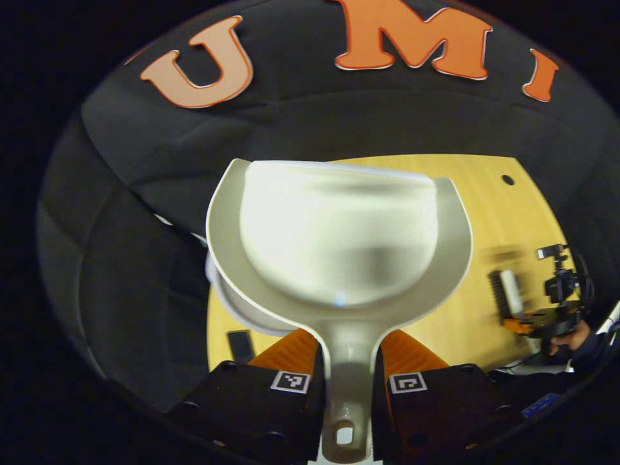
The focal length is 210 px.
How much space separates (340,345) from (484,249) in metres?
0.50

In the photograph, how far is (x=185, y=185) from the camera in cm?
51.2

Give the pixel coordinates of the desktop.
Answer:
[493, 213]

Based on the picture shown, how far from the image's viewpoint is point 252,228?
163 mm

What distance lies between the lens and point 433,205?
158 millimetres

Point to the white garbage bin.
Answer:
(247, 312)

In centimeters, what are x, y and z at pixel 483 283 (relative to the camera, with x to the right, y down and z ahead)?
(40.2, 13.8, 34.5)

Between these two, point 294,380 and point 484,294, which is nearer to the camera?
point 294,380

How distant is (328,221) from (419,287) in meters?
0.09

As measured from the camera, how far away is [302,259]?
0.16 meters

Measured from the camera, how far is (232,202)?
0.519 ft

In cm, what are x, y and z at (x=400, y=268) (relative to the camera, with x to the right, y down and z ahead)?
(7.0, 3.3, 14.7)

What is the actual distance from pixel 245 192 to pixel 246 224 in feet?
0.11

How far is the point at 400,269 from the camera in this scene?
0.15 m

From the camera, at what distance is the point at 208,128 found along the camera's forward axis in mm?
341

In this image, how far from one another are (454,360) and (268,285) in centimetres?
46.4

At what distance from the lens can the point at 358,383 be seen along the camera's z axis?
73mm

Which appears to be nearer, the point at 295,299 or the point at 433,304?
the point at 433,304

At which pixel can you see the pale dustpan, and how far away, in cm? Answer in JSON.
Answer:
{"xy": [339, 239], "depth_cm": 16.3}

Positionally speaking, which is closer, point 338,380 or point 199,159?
point 338,380
